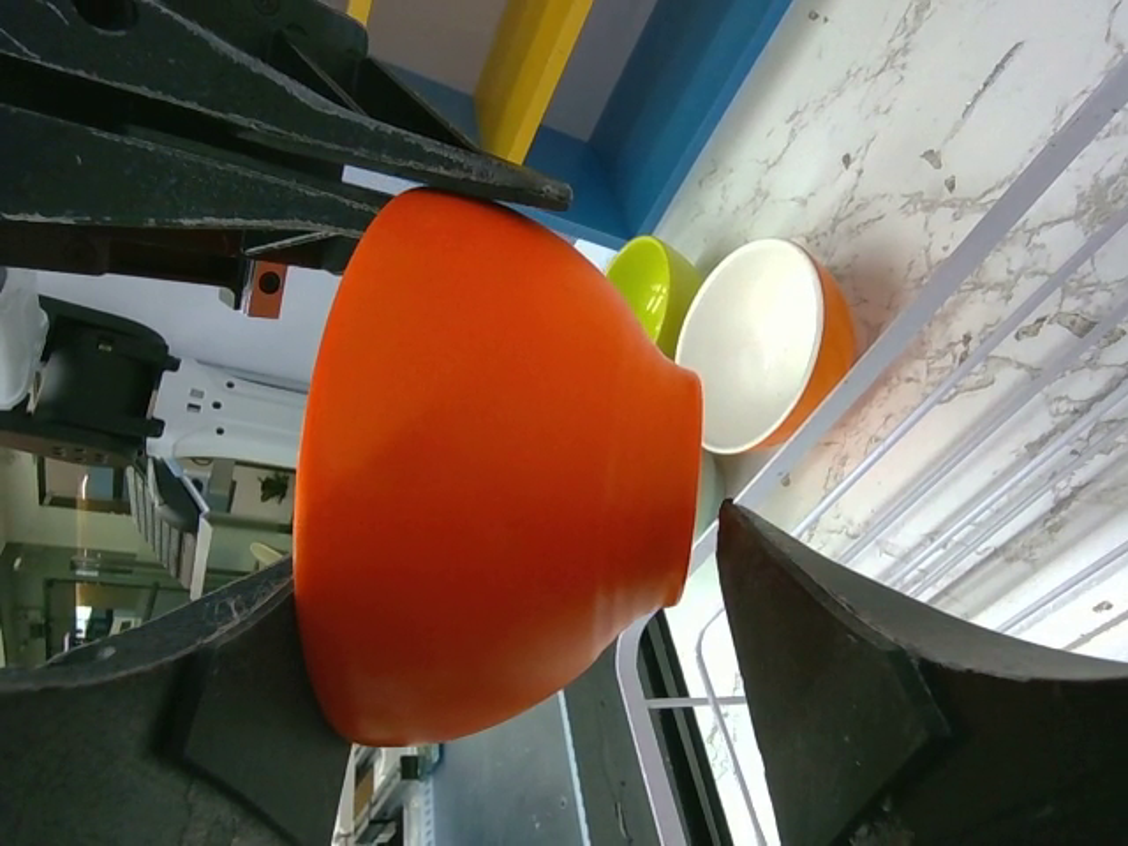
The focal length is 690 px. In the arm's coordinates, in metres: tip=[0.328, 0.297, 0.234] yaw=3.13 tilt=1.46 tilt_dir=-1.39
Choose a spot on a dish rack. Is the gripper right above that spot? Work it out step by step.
Dish rack: pixel (1009, 494)
Spot straight below the gripper: (1091, 616)
Error right in the image: about -0.014 m
Error up in the image: about 0.052 m
Image right, in the arm's axes = (cos(yaw), sin(yaw)) = (cos(3.13), sin(3.13)) = (-1.000, 0.012)
Image up, in the arm's axes = (-sin(yaw), cos(yaw)) = (-0.012, -1.000)
Move = error right * image right + error up * image up = -0.014 * (-1.000, 0.012) + 0.052 * (-0.012, -1.000) = (0.013, -0.052) m
New position = tip + move = (0.328, 0.297) + (0.013, -0.052) = (0.341, 0.245) m
Distance to move = sqrt(0.013^2 + (-0.052)^2) = 0.054 m
Lined up (within 0.02 m)? 0.054 >= 0.02, so no
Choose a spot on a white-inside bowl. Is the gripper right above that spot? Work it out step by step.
White-inside bowl: pixel (749, 339)
Spot straight below the gripper: (1091, 616)
Error right in the image: about -0.118 m
Error up in the image: about 0.185 m
Image right, in the arm's axes = (cos(yaw), sin(yaw)) = (cos(3.13), sin(3.13)) = (-1.000, 0.012)
Image up, in the arm's axes = (-sin(yaw), cos(yaw)) = (-0.012, -1.000)
Move = error right * image right + error up * image up = -0.118 * (-1.000, 0.012) + 0.185 * (-0.012, -1.000) = (0.116, -0.186) m
New position = tip + move = (0.328, 0.297) + (0.116, -0.186) = (0.444, 0.111) m
Distance to move = sqrt(0.116^2 + (-0.186)^2) = 0.219 m
Lined up (within 0.02 m)? 0.219 >= 0.02, so no
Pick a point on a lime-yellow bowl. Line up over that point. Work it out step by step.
Lime-yellow bowl: pixel (653, 274)
Spot straight below the gripper: (1091, 616)
Error right in the image: about -0.188 m
Error up in the image: about 0.280 m
Image right, in the arm's axes = (cos(yaw), sin(yaw)) = (cos(3.13), sin(3.13)) = (-1.000, 0.012)
Image up, in the arm's axes = (-sin(yaw), cos(yaw)) = (-0.012, -1.000)
Move = error right * image right + error up * image up = -0.188 * (-1.000, 0.012) + 0.280 * (-0.012, -1.000) = (0.185, -0.282) m
New position = tip + move = (0.328, 0.297) + (0.185, -0.282) = (0.513, 0.015) m
Distance to move = sqrt(0.185^2 + (-0.282)^2) = 0.337 m
Lined up already (within 0.02 m)? 0.337 >= 0.02, so no
